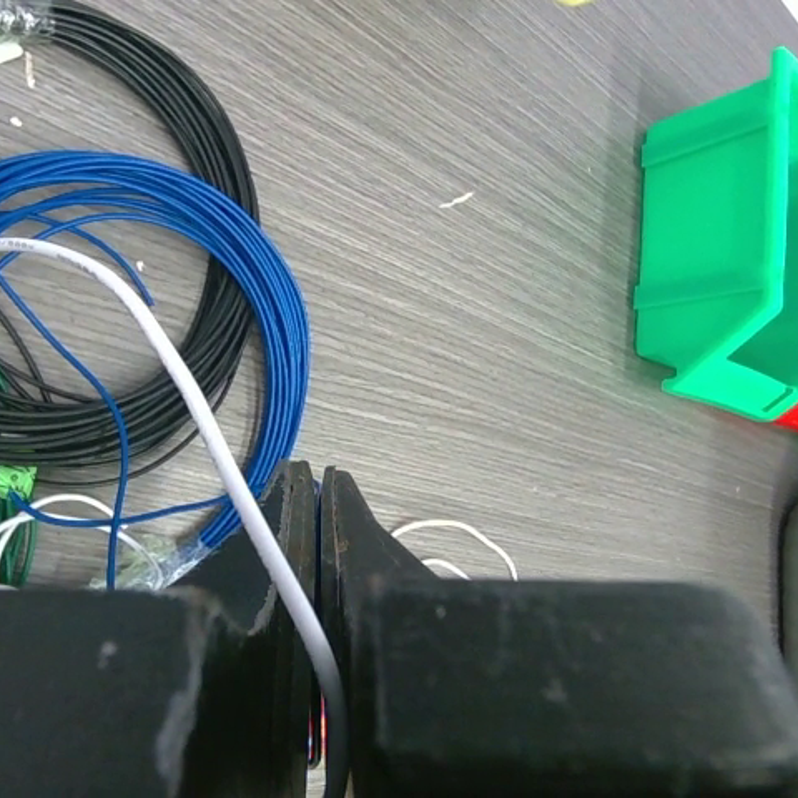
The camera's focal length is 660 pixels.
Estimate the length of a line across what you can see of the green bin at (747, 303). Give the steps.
Real size ≈ 18.6 cm
Edges: (746, 88), (746, 416)
Apparent size = 416 - 88 = 328 px
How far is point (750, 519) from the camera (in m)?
0.458
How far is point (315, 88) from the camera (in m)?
0.262
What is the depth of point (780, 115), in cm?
33.1
